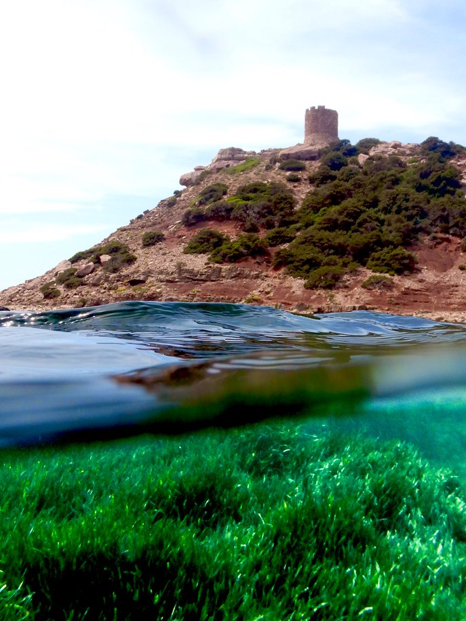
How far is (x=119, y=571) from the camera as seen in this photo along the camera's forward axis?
3.13 meters

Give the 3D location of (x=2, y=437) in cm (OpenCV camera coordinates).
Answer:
(-306, 168, 670)

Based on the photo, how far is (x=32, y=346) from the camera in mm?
9074

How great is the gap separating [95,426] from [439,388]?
590cm

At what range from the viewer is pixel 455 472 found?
6101mm

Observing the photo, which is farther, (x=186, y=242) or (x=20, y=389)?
(x=186, y=242)

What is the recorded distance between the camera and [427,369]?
8.58 m

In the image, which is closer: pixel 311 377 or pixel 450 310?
pixel 311 377

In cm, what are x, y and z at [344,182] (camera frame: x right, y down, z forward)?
(924, -1064, 3920)

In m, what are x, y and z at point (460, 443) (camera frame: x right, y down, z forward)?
(3.55, 2.07, 7.59)

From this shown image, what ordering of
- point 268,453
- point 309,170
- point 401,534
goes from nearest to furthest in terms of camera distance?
point 401,534
point 268,453
point 309,170

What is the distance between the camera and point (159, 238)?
38805 millimetres

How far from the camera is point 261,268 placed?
3150 centimetres

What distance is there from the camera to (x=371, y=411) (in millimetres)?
8558

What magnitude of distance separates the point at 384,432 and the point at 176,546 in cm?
629

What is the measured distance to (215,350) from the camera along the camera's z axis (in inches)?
374

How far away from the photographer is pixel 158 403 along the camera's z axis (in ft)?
23.9

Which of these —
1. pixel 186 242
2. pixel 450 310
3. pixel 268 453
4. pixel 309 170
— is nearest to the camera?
pixel 268 453

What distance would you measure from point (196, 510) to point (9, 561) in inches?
65.9

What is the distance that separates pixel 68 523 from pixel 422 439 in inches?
252

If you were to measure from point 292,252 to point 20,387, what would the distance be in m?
26.0

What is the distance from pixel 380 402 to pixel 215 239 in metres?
28.2

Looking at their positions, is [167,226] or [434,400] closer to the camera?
[434,400]
